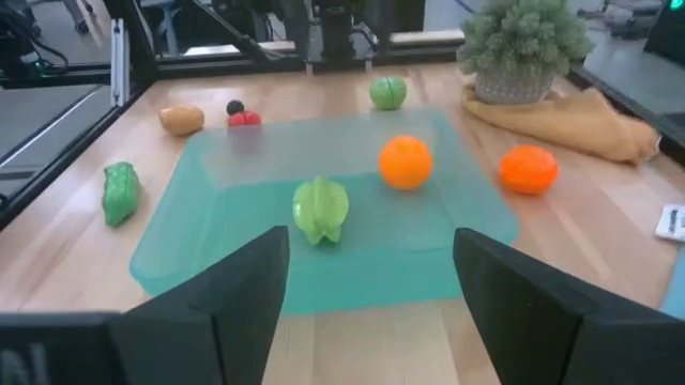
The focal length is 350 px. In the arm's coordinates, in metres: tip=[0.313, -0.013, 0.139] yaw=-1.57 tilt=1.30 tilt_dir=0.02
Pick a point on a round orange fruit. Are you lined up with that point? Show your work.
Round orange fruit: pixel (405, 158)
Spot straight below the gripper: below the image
Error right in the image ≈ 0.043 m
Error up in the image ≈ 0.210 m
Image right, in the arm's axes = (cos(yaw), sin(yaw)) = (cos(-1.57), sin(-1.57)) = (0.001, -1.000)
Image up, in the arm's axes = (-sin(yaw), cos(yaw)) = (1.000, 0.001)
Move = error right × image right + error up × image up = 0.043 × (0.001, -1.000) + 0.210 × (1.000, 0.001) = (0.210, -0.043) m
New position = tip + move = (0.313, -0.013) + (0.210, -0.043) = (0.523, -0.056) m
Length of the move = √(0.210² + (-0.043)²) = 0.214 m
Lined up (within 0.02 m)? 0.214 ≥ 0.02, so no
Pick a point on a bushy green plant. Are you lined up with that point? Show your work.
Bushy green plant: pixel (527, 39)
Spot straight below the gripper: below the image
Error right in the image ≈ 0.191 m
Error up in the image ≈ 0.330 m
Image right, in the arm's axes = (cos(yaw), sin(yaw)) = (cos(-1.57), sin(-1.57)) = (0.001, -1.000)
Image up, in the arm's axes = (-sin(yaw), cos(yaw)) = (1.000, 0.001)
Move = error right × image right + error up × image up = 0.191 × (0.001, -1.000) + 0.330 × (1.000, 0.001) = (0.330, -0.191) m
New position = tip + move = (0.313, -0.013) + (0.330, -0.191) = (0.643, -0.204) m
Length of the move = √(0.330² + (-0.191)²) = 0.381 m
Lined up (within 0.02 m)? 0.381 ≥ 0.02, so no
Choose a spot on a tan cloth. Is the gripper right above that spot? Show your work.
Tan cloth: pixel (574, 121)
Spot straight below the gripper: below the image
Error right in the image ≈ 0.252 m
Error up in the image ≈ 0.296 m
Image right, in the arm's axes = (cos(yaw), sin(yaw)) = (cos(-1.57), sin(-1.57)) = (0.001, -1.000)
Image up, in the arm's axes = (-sin(yaw), cos(yaw)) = (1.000, 0.001)
Move = error right × image right + error up × image up = 0.252 × (0.001, -1.000) + 0.296 × (1.000, 0.001) = (0.296, -0.252) m
New position = tip + move = (0.313, -0.013) + (0.296, -0.252) = (0.609, -0.265) m
Length of the move = √(0.296² + (-0.252)²) = 0.389 m
Lined up (within 0.02 m)? 0.389 ≥ 0.02, so no
